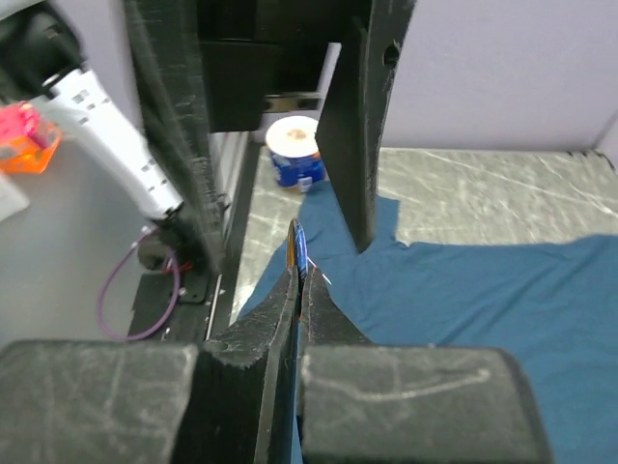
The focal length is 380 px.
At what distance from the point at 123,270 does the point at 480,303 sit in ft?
1.93

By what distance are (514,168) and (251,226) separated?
0.53 meters

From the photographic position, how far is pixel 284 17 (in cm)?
15.8

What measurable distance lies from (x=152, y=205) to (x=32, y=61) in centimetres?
20.4

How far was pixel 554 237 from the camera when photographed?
66.3 cm

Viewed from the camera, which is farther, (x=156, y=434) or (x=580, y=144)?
(x=580, y=144)

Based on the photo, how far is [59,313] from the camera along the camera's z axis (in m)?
0.60

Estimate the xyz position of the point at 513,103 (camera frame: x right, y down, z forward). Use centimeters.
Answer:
(37.5, -24.0, 71.7)

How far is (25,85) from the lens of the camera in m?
0.38

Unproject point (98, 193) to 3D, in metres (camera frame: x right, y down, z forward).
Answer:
(-0.424, -0.070, 0.731)

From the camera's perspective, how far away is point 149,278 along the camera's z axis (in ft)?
2.06

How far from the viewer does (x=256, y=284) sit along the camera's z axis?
625mm

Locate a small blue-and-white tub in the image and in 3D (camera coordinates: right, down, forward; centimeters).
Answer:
[292, 154], at (-4.1, -12.8, 64.3)

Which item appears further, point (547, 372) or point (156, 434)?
point (547, 372)

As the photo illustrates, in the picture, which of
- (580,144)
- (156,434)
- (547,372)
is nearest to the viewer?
(156,434)

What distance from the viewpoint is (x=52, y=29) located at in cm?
37.3

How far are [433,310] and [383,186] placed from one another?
258 mm

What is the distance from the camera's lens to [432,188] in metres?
0.73
